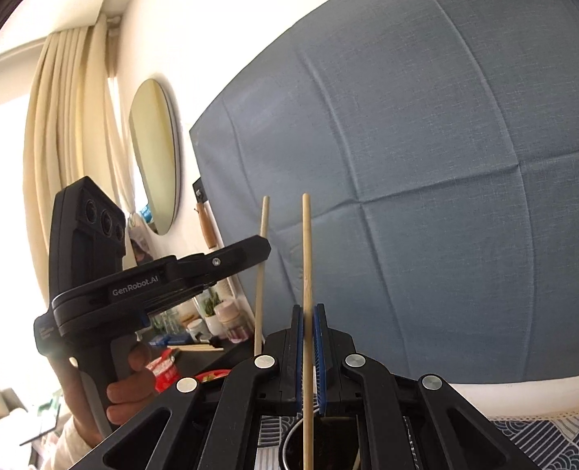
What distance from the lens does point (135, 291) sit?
0.10 meters

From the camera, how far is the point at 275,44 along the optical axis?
0.32 m

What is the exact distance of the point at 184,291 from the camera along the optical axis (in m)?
0.13

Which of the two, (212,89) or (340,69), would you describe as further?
(212,89)

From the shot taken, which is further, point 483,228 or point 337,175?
point 337,175

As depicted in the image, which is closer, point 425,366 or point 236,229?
point 425,366

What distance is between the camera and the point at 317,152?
33.5 centimetres

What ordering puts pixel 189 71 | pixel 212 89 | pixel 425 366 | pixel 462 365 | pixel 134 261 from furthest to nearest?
1. pixel 134 261
2. pixel 189 71
3. pixel 212 89
4. pixel 425 366
5. pixel 462 365

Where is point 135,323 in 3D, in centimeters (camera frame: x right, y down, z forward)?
(-8.5, 4.7, 11.3)

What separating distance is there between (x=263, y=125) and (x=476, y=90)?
320 mm

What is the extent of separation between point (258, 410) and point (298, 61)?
15.51 inches

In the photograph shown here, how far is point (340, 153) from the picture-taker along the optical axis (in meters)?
0.31

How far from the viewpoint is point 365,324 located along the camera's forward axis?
362 millimetres

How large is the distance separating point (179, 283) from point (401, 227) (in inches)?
9.96

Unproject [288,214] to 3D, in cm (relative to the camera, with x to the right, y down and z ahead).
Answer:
(-0.2, -3.4, 40.6)

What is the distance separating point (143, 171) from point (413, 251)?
105.3cm

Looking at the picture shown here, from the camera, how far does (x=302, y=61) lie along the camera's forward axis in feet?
0.98

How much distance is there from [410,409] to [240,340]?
587mm

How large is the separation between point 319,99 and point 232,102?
0.20 metres

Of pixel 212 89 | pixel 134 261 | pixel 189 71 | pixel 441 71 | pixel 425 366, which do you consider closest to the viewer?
pixel 441 71

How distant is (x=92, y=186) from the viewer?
0.14 m

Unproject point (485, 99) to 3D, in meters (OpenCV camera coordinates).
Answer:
(0.197, -0.145, 0.169)

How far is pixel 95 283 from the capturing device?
0.09m
